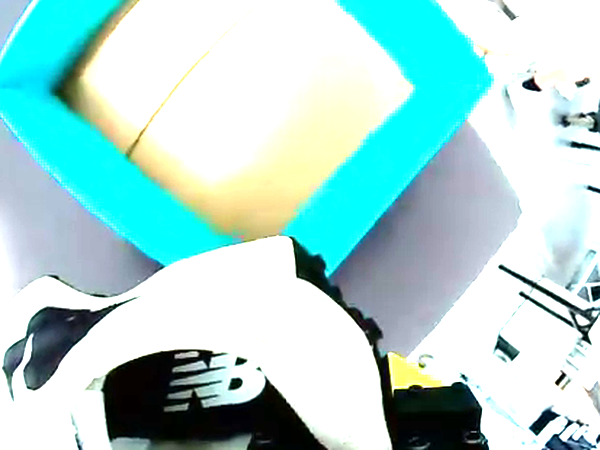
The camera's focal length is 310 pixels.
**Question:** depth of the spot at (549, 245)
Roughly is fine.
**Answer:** It's roughly 157 cm from the lens.

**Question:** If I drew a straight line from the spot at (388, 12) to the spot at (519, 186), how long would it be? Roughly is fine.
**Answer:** Somewhere around 160 cm.

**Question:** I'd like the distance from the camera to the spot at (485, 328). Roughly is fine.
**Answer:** Roughly 164 cm from the viewpoint.

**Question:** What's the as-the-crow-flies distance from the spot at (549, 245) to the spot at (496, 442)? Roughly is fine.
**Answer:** Approximately 139 cm.

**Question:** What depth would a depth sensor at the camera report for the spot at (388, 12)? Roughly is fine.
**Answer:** It's about 24 cm away.

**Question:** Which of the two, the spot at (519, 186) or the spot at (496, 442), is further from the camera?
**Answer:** Farther: the spot at (519, 186)

